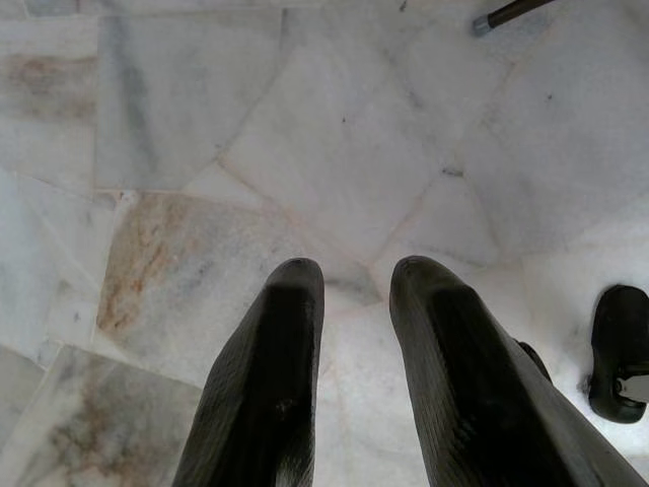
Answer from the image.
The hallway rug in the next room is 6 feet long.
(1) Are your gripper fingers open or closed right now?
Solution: Open
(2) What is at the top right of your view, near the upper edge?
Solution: It's the end of a thin, dark brown rod with a greyish tip.
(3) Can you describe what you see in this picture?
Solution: I'm looking down past my two dark gripper fingers at a floor of irregular, pale marble pieces, with a black object at the right edge and the tip of a dark rod at the top right.
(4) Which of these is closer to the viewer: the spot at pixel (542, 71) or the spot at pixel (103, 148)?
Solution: The spot at pixel (542, 71) is the nearer one.
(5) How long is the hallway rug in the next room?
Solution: 6 feet
